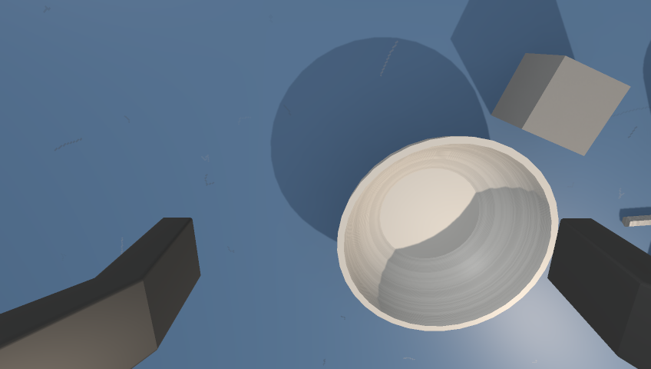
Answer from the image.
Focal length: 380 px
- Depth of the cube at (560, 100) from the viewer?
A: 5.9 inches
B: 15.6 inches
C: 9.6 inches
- A: 5.9 inches
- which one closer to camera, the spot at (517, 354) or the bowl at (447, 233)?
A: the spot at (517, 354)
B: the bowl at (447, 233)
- B: the bowl at (447, 233)
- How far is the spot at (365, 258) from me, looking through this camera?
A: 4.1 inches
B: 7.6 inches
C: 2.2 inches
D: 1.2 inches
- B: 7.6 inches
